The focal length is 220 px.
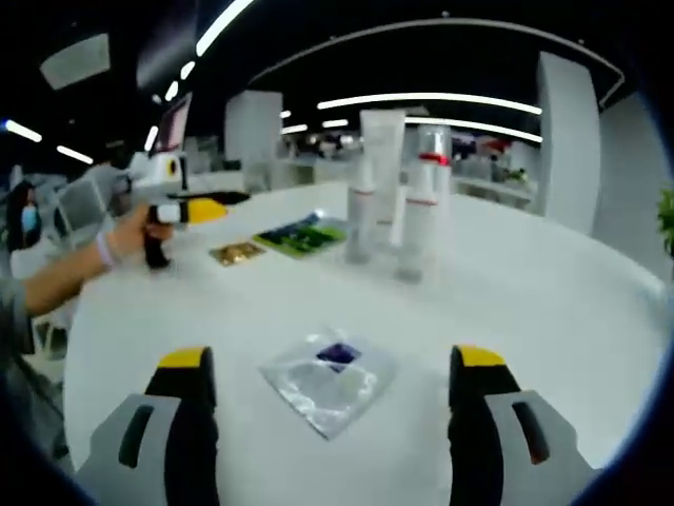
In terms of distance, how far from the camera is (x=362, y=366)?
5.19 inches

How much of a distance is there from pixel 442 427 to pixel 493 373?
48 millimetres

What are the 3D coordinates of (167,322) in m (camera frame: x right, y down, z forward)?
(-0.150, 0.062, 0.154)

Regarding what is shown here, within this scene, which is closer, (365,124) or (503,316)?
(503,316)

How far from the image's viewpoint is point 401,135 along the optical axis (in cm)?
25.0

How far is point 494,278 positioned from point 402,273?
0.411 feet

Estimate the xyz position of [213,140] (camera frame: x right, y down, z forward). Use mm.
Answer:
(-2492, -2308, 3694)

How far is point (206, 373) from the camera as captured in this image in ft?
0.252

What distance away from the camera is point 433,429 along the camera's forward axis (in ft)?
0.277

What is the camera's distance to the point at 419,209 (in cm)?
19.5

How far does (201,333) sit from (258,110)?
4491 millimetres

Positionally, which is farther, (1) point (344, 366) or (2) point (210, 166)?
(2) point (210, 166)

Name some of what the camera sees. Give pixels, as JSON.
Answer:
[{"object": "clear sachet", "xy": [326, 382]}]

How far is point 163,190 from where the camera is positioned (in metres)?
0.244

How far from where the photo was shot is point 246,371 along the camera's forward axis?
12.3 cm

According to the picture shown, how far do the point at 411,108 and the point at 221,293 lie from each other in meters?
4.819

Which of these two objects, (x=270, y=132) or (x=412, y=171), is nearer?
(x=412, y=171)

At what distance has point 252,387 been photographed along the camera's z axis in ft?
0.370
